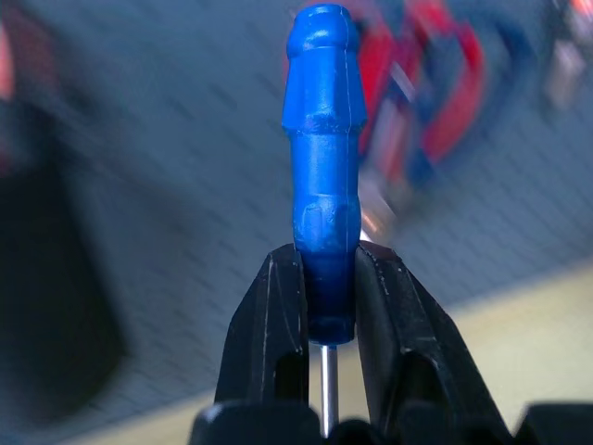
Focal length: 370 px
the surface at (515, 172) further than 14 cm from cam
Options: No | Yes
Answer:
Yes
